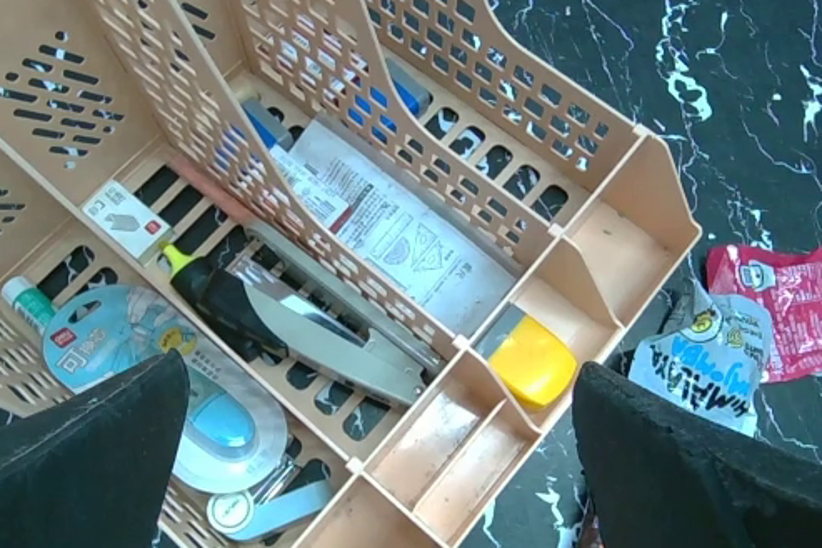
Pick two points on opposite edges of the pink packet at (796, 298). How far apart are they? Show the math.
Real size ≈ 7.6 cm
Endpoints: (789, 255), (809, 373)
Size in pixels = √((809 - 789)² + (373 - 255)²) = 120 px
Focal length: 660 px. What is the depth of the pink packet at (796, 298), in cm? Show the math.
Depth = focal length · real size / size in pixels = 660 · 7.6 / 120 = 41.8 cm
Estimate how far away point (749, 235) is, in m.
0.438
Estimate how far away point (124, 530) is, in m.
0.116
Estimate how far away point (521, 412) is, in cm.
35.1
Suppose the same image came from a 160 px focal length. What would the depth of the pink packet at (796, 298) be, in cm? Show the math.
Depth = focal length · real size / size in pixels = 160 · 7.6 / 120 = 10.1 cm
